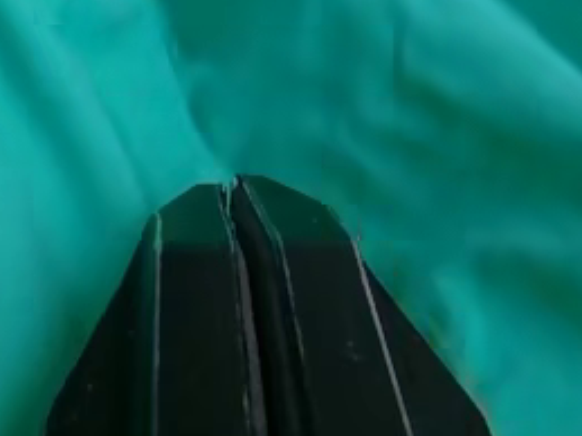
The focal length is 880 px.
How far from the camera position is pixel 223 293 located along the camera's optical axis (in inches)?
2.81

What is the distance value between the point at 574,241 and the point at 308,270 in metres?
0.04

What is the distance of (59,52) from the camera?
10.6 cm

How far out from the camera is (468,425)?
0.07 meters

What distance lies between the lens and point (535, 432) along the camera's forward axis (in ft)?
0.30

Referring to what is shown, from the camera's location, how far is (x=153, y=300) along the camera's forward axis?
0.07 meters

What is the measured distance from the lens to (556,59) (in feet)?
0.37

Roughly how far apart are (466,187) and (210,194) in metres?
0.03

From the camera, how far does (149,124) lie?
0.356 ft

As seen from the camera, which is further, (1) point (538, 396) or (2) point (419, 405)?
(1) point (538, 396)

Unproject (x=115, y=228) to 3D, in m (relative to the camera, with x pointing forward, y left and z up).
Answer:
(0.099, 0.020, -0.001)

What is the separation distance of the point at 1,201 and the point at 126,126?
0.02 meters

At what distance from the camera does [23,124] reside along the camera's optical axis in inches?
3.92

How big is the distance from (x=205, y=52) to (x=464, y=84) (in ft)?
0.11

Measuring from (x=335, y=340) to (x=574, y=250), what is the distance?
0.142ft

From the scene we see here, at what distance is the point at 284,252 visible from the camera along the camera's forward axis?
7.6 centimetres

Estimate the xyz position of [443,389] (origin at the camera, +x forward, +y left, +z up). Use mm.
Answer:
(70, -11, -13)

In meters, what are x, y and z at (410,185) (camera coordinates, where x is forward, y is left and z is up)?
(0.106, -0.014, 0.004)
